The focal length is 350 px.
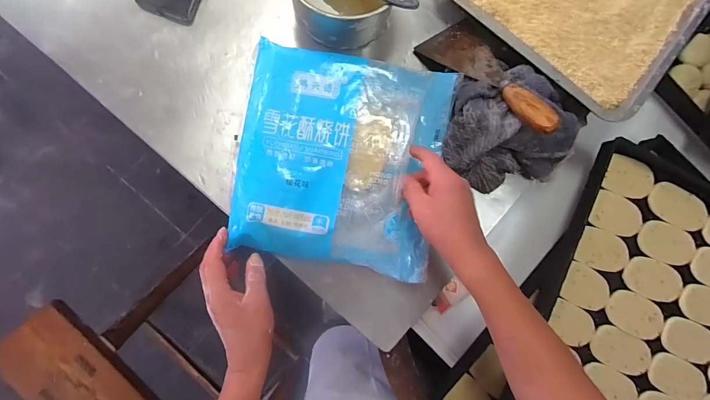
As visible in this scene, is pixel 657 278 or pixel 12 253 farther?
pixel 12 253

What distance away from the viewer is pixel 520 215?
2.039ft

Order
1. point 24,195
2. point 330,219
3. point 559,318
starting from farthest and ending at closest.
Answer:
1. point 24,195
2. point 559,318
3. point 330,219

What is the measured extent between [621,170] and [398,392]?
0.496 meters

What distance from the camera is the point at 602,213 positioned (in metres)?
0.550

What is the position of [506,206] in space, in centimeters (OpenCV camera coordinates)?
(22.0, 1.0, 50.9)

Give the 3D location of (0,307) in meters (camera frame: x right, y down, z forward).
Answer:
(-1.260, 0.381, 1.245)

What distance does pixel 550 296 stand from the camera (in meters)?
0.532

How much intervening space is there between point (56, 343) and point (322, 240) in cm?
52.6

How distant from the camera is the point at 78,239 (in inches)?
51.69

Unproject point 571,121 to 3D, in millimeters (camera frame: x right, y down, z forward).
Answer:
(294, -107, 475)

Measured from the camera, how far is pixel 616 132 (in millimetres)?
638

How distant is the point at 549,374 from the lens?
34.1 centimetres

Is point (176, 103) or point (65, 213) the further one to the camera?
point (65, 213)

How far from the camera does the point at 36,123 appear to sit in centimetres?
125.1

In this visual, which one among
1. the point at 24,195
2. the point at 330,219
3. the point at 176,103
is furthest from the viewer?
the point at 24,195

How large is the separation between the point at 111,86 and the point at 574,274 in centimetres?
72.0

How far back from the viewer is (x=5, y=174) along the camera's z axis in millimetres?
1234

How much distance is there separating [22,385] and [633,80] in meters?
1.059

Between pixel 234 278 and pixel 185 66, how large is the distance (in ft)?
0.971

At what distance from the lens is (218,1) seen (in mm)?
484

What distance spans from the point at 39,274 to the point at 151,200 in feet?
1.499

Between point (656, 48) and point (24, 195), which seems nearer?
point (656, 48)
